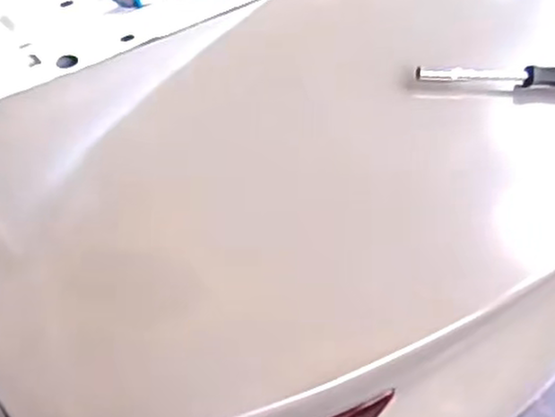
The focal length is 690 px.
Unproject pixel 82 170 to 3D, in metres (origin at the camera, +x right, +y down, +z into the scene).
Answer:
(-0.169, -0.032, 0.575)

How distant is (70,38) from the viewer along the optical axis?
0.726 meters

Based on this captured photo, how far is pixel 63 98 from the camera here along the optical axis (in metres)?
0.622

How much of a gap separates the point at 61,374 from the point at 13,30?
0.421 meters

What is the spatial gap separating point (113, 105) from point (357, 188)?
9.27 inches

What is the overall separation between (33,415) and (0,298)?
95 millimetres

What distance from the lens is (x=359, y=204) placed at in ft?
2.069

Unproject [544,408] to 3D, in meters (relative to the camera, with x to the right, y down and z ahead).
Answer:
(0.322, 0.245, 0.891)

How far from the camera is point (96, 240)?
0.551 m

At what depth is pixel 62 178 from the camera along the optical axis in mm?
566

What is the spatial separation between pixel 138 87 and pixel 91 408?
300mm

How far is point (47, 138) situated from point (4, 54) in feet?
0.560

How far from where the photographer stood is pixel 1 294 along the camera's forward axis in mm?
512

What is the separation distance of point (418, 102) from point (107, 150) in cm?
30.6

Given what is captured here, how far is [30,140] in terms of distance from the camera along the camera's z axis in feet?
1.901

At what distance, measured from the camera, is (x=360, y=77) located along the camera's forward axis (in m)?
0.684

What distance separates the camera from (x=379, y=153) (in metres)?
0.655

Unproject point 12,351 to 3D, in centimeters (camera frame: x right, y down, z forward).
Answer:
(-19.7, 10.6, 49.1)
